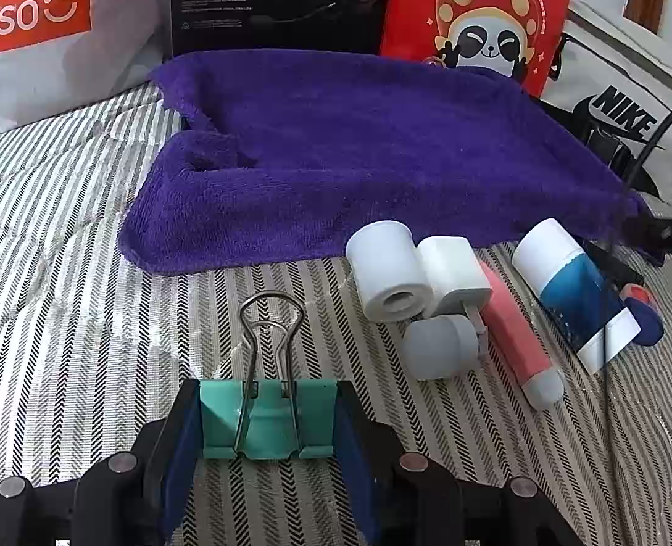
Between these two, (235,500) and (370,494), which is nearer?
(370,494)

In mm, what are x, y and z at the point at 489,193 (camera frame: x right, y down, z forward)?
(77, -39, 175)

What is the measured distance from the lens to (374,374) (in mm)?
136

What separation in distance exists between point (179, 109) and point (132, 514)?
187 mm

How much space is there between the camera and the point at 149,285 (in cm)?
14.4

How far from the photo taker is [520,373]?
5.56 inches

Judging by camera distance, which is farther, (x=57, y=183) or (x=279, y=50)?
(x=279, y=50)

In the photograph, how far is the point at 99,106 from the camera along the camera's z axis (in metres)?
0.258

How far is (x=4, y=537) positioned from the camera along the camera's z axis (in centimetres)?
3.5

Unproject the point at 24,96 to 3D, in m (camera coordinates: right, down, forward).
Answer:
(-0.244, -0.154, 0.206)

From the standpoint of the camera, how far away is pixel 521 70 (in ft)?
1.236

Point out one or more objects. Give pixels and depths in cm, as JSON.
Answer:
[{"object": "white tape roll", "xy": [387, 270], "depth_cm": 14.1}, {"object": "purple towel", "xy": [366, 156], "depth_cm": 23.3}, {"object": "teal binder clip", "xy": [267, 419], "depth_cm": 10.2}, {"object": "striped bedcover", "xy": [26, 298], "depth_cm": 12.7}]

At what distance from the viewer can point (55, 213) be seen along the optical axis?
165 mm

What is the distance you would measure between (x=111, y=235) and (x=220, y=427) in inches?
4.58

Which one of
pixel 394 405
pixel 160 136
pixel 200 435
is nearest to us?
pixel 200 435

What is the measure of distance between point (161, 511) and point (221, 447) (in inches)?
1.76

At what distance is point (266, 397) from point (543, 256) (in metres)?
0.146

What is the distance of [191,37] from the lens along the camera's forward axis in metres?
0.285
